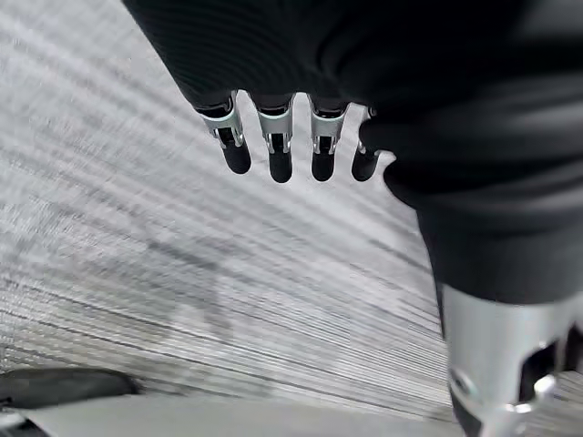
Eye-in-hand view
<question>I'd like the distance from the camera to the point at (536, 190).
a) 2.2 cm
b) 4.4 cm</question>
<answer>b) 4.4 cm</answer>
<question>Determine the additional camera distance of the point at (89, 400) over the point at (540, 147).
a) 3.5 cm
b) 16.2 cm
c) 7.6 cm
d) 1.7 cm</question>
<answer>b) 16.2 cm</answer>
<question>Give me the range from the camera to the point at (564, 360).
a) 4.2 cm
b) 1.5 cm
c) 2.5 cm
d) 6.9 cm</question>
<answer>d) 6.9 cm</answer>
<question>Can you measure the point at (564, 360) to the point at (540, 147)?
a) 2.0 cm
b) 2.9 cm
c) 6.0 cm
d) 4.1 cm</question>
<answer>c) 6.0 cm</answer>
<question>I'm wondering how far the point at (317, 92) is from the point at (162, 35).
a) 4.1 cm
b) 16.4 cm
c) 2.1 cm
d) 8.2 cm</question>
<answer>a) 4.1 cm</answer>
